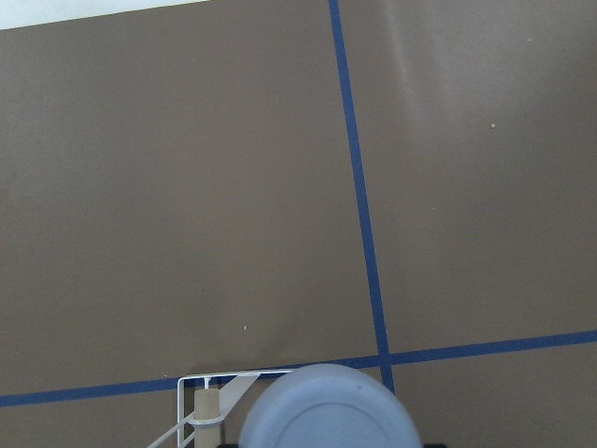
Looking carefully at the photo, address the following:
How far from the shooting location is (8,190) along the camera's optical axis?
0.458 m

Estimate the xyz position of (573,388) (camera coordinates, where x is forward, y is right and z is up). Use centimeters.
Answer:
(38.9, 24.7, -14.7)

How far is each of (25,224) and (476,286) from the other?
45.4cm

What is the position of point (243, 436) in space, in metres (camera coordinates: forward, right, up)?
(0.185, -0.023, -0.090)

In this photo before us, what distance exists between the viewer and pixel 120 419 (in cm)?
41.0

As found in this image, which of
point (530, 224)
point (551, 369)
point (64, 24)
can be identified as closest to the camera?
point (551, 369)

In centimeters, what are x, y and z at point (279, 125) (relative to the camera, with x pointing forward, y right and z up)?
(45.4, -2.0, 10.2)

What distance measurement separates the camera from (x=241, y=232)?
17.14 inches

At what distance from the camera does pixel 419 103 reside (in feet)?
1.475

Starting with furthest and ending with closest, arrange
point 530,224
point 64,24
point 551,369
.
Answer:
1. point 64,24
2. point 530,224
3. point 551,369

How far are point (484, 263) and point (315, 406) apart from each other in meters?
0.294

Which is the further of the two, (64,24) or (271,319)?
(64,24)

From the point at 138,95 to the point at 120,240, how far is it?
156mm

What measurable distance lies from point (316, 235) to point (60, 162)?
280 millimetres

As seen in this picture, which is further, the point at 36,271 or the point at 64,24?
the point at 64,24

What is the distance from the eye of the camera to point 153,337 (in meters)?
0.422

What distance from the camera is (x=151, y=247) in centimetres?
43.8

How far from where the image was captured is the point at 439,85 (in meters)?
0.452

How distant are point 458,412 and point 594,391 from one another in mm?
122

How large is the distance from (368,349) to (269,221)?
15.5 cm

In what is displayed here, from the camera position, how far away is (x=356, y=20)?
471 mm

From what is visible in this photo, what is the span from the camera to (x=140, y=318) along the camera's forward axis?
0.426m

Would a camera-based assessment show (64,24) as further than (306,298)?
Yes
